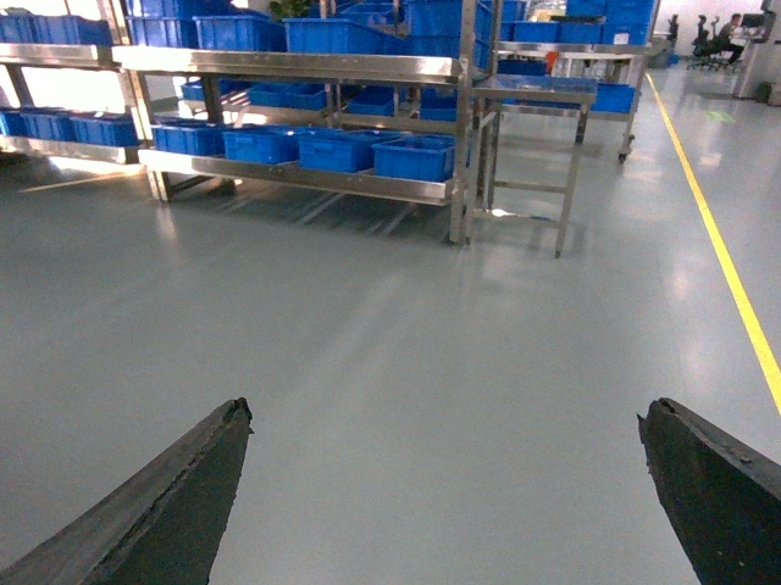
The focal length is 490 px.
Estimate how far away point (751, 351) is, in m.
1.78
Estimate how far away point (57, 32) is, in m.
2.71
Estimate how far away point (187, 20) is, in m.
2.47
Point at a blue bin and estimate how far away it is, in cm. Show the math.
Position in the image: (413, 157)
Opposite edges: (375, 158), (454, 158)
Size in pixels = 454 - 375 = 79 px
Real size: about 39.5 cm
Depth = focal length * real size / size in pixels = 490 * 39.5 / 79 = 245.0 cm
